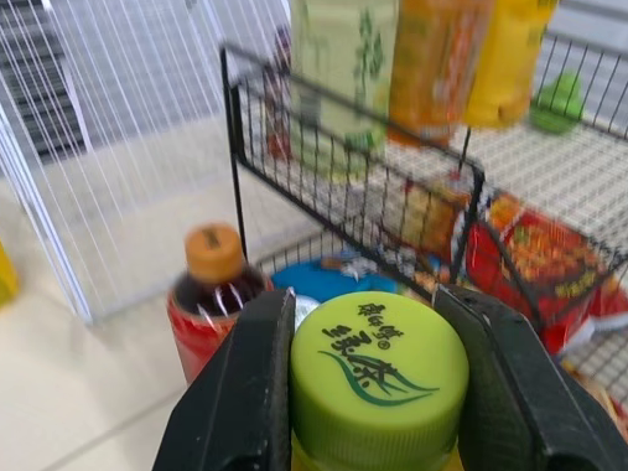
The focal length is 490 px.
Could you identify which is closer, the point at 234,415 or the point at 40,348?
the point at 234,415

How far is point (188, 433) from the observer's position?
0.061m

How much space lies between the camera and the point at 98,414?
0.348 metres

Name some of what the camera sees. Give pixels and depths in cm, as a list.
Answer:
- cap [379, 369]: 7.5 cm

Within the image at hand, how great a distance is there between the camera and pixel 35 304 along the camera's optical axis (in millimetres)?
432

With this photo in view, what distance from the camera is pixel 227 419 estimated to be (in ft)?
0.197

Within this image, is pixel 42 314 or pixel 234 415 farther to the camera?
pixel 42 314

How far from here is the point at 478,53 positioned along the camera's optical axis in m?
0.301

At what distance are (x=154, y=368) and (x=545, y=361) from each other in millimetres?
361

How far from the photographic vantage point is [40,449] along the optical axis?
1.072 ft

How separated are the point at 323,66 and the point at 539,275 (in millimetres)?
211

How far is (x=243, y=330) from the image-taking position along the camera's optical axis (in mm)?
78

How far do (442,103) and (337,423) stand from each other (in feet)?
0.913

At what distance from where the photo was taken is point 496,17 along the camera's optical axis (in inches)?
12.25

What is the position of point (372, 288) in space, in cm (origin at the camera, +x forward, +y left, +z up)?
(32.8, -4.0, -3.6)

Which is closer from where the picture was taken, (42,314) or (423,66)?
(423,66)

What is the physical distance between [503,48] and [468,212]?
20.0 centimetres

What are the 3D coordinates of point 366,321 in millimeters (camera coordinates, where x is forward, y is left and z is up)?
(84, -9, -15)
